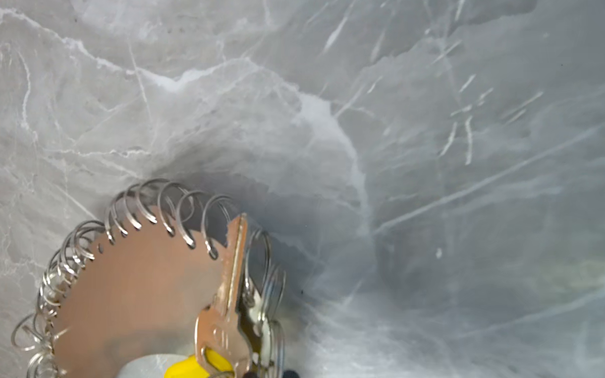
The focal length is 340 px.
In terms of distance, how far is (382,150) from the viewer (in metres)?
0.117

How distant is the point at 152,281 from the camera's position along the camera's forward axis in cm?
13.4

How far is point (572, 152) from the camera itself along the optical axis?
0.100 metres

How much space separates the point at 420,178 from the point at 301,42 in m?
0.061

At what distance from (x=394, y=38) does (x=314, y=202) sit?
57mm

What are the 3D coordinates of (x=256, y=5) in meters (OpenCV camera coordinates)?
(-0.018, -0.066, 0.129)

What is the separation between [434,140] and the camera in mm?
111

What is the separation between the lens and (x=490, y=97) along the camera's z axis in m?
0.106

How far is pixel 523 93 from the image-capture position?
0.103 metres

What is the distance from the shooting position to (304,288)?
129mm

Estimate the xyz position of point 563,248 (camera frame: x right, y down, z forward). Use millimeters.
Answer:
(72, 16, 102)

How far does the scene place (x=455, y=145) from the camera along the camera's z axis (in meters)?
0.110

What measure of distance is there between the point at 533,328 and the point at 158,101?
0.518 feet

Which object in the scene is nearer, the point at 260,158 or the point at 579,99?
the point at 579,99

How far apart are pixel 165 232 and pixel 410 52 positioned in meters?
0.106

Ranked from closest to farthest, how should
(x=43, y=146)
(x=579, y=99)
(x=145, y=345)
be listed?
(x=579, y=99), (x=145, y=345), (x=43, y=146)

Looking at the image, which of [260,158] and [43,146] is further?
[43,146]

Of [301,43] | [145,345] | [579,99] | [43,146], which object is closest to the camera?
[579,99]

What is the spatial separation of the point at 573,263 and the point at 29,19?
26.3 centimetres

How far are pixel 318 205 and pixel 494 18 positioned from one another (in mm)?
75

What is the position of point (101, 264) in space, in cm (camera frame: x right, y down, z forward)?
(-8.9, 3.1, 14.1)

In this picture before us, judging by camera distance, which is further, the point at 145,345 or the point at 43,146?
the point at 43,146

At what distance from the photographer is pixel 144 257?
0.134 m
